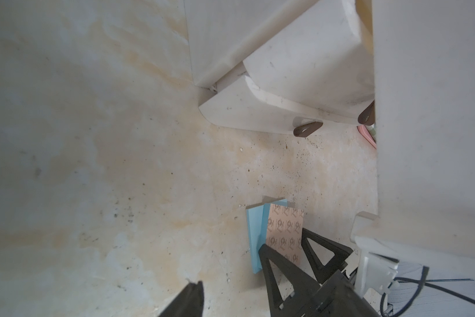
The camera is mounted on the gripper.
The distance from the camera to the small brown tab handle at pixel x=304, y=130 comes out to 253 mm.
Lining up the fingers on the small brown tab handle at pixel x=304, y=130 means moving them 56 mm right and 25 mm up.
